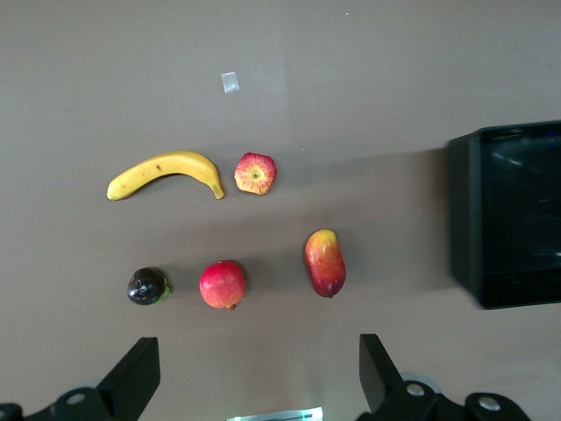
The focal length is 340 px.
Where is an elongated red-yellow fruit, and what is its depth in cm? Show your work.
Location: (325, 262)
Opposite edges: (315, 231), (334, 295)
Apparent size = √((334 - 315)² + (295 - 231)²) = 67 px
Real size ≈ 11.5 cm
Depth = focal length × real size / apparent size = 340 × 11.5 / 67 = 58.4 cm
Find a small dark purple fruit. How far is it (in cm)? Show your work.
Location: (147, 286)
Opposite edges: (127, 286), (170, 286)
Apparent size = 170 - 127 = 43 px
Real size ≈ 7.0 cm
Depth = focal length × real size / apparent size = 340 × 7.0 / 43 = 55.3 cm
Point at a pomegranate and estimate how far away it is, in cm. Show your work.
Location: (222, 284)
Opposite edges: (222, 260), (222, 308)
Apparent size = 308 - 260 = 48 px
Real size ≈ 7.9 cm
Depth = focal length × real size / apparent size = 340 × 7.9 / 48 = 56.0 cm
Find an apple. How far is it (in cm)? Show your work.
Location: (255, 173)
Opposite edges: (235, 169), (275, 177)
Apparent size = √((275 - 235)² + (177 - 169)²) = 41 px
Real size ≈ 6.3 cm
Depth = focal length × real size / apparent size = 340 × 6.3 / 41 = 52.2 cm
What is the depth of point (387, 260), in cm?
63.2
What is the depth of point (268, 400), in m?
0.685
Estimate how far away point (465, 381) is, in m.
0.703
